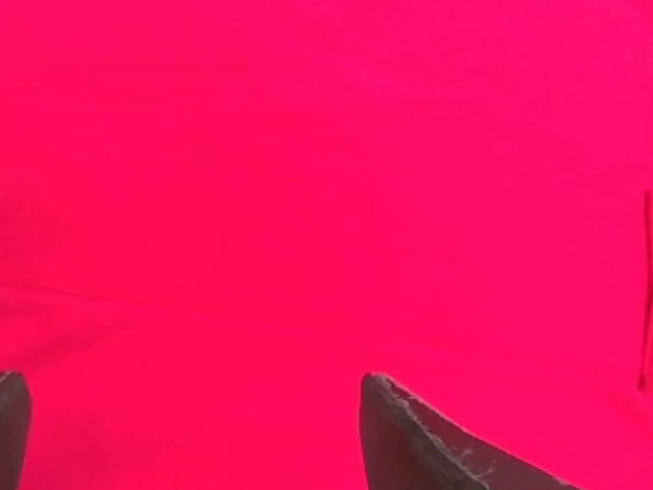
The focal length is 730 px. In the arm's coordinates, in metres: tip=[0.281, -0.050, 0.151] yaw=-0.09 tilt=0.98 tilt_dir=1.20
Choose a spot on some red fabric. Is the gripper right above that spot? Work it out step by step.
Red fabric: pixel (229, 120)
Going straight down, the gripper lands at: (64, 359)
Offset right in the picture ≈ 0.068 m
Offset up in the picture ≈ 0.101 m
Picture right, in the arm's axes = (cos(yaw), sin(yaw)) = (cos(-0.09), sin(-0.09)) = (0.996, -0.090)
Picture up, in the arm's axes = (-sin(yaw), cos(yaw)) = (0.090, 0.996)
Move = offset right × picture right + offset up × picture up = 0.068 × (0.996, -0.090) + 0.101 × (0.090, 0.996) = (0.077, 0.094) m
Target = tip + move = (0.281, -0.050) + (0.077, 0.094) = (0.358, 0.044) m
Length of the move = √(0.077² + 0.094²) = 0.122 m
Lined up (within 0.02 m)? 0.122 ≥ 0.02, so no
